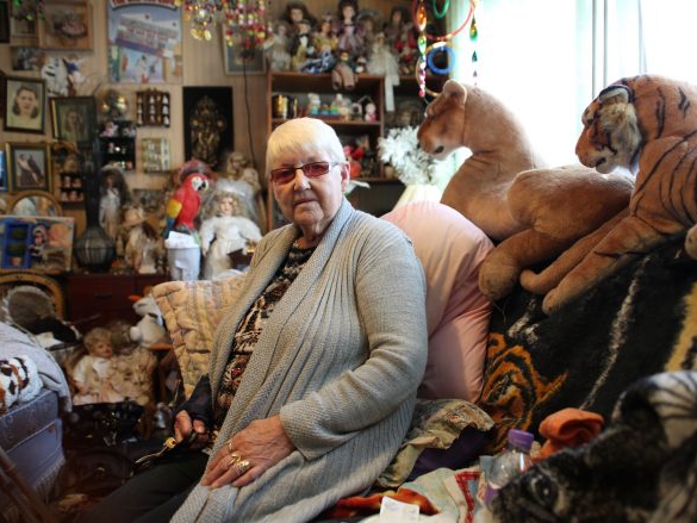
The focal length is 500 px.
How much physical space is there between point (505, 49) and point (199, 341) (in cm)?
199

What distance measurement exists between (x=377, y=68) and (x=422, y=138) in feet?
5.41

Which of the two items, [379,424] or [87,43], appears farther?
[87,43]

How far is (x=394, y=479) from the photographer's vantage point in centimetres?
104

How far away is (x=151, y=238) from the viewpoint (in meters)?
3.15

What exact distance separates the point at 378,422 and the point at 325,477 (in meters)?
0.15

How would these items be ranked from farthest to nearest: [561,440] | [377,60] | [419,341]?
[377,60] → [419,341] → [561,440]

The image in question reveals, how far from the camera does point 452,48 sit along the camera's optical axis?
2872 millimetres

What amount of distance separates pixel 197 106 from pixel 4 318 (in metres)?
1.74

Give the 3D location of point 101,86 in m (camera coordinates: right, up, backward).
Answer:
(-1.61, 1.15, -3.31)

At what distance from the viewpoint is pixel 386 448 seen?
1064 millimetres

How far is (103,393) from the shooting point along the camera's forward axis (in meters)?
2.52

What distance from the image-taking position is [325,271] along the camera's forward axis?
1200 millimetres

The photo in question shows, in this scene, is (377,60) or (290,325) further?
(377,60)

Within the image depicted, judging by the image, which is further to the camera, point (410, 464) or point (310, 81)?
point (310, 81)

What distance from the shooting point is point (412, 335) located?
1049 millimetres

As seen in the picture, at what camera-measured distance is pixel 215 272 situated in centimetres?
294

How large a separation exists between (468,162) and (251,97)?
2270 millimetres

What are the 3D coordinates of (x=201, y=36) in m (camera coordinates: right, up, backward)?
(-0.73, 1.13, -2.52)

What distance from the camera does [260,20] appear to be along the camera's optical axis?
9.29 feet

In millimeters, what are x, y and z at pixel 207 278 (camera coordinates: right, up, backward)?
(-812, -97, -2917)

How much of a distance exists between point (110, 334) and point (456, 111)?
208cm

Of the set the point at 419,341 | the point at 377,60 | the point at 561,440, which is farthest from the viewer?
the point at 377,60
